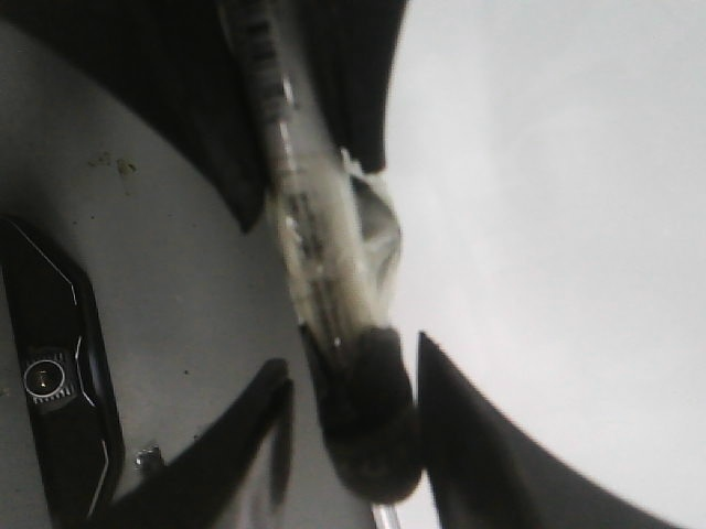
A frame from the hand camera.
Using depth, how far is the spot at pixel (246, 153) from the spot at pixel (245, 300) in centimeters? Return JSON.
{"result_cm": 91.5}

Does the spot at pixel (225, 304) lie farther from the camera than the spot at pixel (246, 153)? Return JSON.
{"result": true}

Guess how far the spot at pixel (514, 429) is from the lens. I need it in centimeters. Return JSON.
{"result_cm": 7.7}

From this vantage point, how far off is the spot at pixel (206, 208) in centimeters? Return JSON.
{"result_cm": 100.3}

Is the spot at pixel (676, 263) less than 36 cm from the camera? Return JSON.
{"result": true}

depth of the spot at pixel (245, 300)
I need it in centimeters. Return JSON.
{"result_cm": 98.6}

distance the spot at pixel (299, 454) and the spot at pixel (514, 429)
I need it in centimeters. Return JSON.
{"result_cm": 3.0}

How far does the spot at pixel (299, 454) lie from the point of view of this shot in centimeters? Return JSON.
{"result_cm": 7.7}

